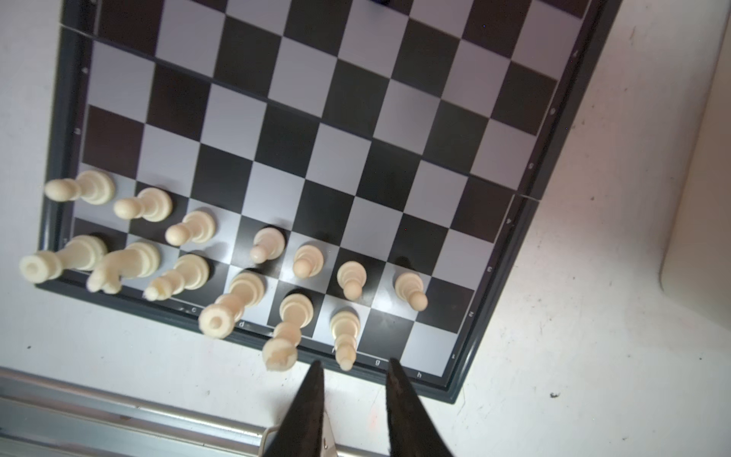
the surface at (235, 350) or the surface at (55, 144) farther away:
the surface at (235, 350)
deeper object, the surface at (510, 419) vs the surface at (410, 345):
the surface at (510, 419)
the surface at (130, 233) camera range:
136 millimeters
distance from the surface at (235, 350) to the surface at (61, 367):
116 millimeters
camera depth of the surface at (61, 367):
170 millimeters
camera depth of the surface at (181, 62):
123 millimeters
